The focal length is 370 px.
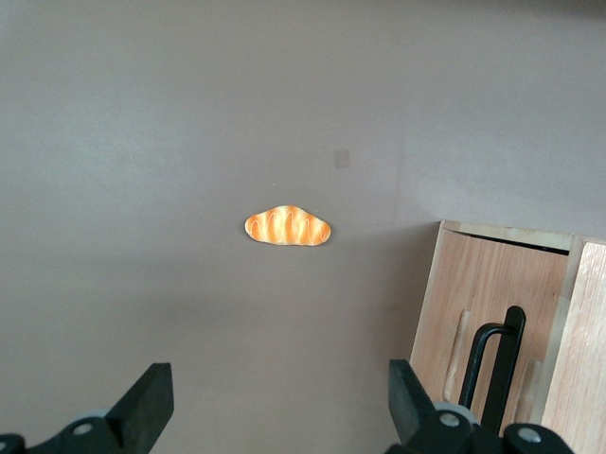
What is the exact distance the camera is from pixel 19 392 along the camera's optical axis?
632mm

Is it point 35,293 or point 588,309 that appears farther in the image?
point 35,293

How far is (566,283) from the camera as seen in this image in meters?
0.29

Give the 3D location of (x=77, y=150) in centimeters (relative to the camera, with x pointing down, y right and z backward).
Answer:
(-13.5, -37.8, -60.3)

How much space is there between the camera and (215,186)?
0.60m

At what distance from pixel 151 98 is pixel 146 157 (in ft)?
0.31

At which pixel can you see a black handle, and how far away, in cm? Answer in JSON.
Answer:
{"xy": [505, 368], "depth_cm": 34.8}

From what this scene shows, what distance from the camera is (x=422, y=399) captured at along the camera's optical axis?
116 mm

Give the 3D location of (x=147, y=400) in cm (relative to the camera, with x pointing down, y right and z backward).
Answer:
(5.6, -5.3, -12.2)

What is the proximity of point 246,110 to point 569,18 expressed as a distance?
0.53 metres

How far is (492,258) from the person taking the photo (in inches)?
16.38

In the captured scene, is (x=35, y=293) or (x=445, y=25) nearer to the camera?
(x=445, y=25)

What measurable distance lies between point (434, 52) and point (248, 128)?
32.0cm

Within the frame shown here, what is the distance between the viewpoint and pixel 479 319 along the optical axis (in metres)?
0.42

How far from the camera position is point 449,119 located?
0.59 m

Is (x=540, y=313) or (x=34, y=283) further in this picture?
(x=34, y=283)

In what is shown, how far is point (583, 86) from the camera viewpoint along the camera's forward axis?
1.908ft

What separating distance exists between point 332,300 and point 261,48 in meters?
0.42
